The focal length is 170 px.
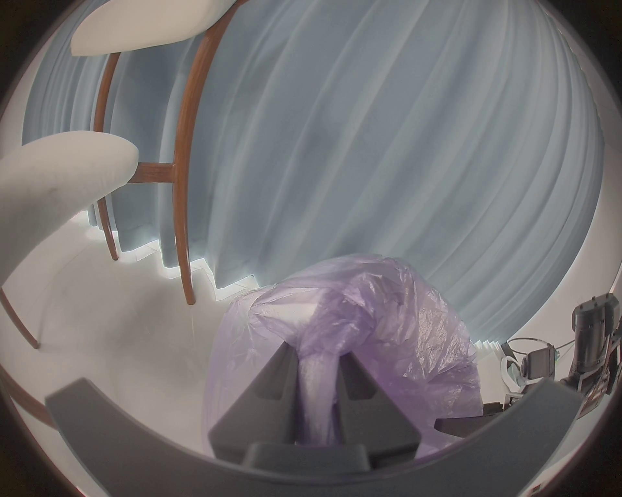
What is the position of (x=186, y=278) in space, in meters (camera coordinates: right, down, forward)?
(-0.314, 0.074, 0.358)

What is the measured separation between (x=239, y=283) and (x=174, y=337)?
279mm

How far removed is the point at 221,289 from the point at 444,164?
748 mm

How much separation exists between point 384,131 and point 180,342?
735mm

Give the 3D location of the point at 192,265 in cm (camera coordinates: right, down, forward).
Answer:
(-42.9, 5.8, 52.6)

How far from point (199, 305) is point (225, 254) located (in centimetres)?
18.7

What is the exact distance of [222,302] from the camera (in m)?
0.486

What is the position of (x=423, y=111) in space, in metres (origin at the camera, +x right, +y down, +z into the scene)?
(0.266, -0.329, 0.279)

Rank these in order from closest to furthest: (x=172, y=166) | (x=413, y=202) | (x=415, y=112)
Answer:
1. (x=172, y=166)
2. (x=415, y=112)
3. (x=413, y=202)

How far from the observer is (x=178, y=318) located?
37.5 cm

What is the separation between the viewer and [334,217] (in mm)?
456

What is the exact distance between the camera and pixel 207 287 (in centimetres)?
49.9

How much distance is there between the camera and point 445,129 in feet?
0.925

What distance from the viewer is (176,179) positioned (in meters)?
0.220

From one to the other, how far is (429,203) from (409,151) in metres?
0.147

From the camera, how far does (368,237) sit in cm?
50.6

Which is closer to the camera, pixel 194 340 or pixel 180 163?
pixel 180 163

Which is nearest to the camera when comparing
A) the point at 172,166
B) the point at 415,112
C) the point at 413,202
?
the point at 172,166

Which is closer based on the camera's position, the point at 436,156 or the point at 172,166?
the point at 172,166

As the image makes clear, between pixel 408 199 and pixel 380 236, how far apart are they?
0.445 ft

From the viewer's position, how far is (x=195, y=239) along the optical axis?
0.482m

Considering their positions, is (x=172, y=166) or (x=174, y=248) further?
(x=174, y=248)

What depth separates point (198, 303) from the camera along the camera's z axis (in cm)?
44.2
